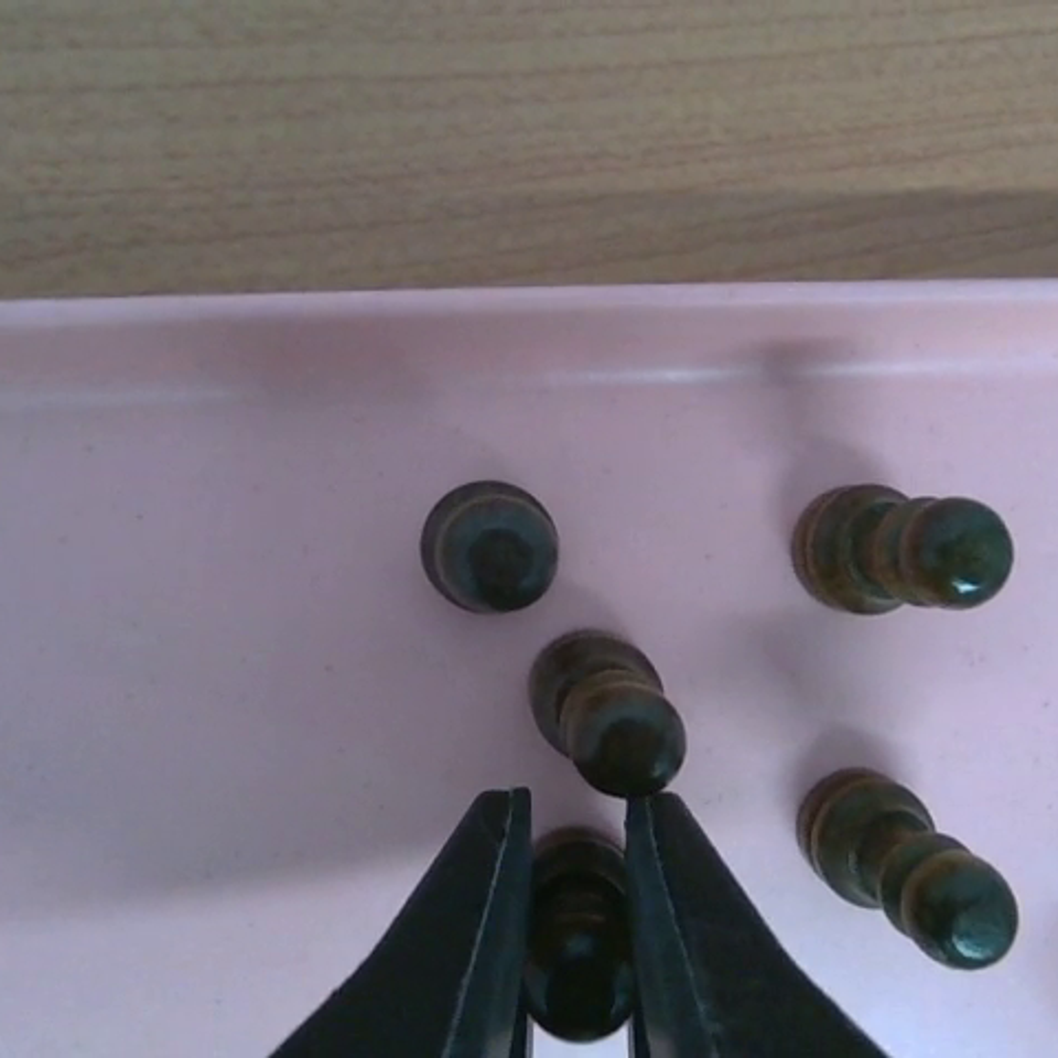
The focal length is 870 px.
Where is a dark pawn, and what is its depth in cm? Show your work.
Location: (871, 843)
Edge pixels: (814, 787), (999, 957)
Apparent size = √((999 - 814)² + (957 - 787)²) = 251 px
True size ≈ 2.8 cm
Depth = focal length · true size / apparent size = 870 · 2.8 / 251 = 9.7 cm
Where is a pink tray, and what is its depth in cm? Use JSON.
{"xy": [190, 715], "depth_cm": 9.8}
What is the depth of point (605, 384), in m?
0.104
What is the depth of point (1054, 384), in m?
0.113
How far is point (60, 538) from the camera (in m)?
0.096
